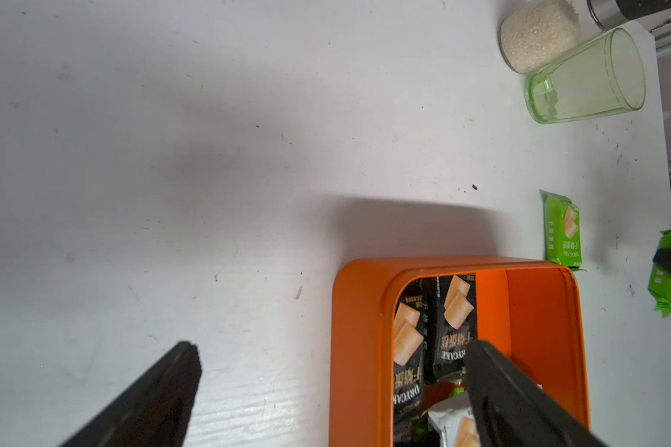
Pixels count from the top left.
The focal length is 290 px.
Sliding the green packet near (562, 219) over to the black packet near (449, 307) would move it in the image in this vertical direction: down.
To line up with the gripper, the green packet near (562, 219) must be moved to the left in this image.
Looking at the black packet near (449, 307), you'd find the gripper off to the left in this shot.
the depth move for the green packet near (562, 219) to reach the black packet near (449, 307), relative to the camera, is closer
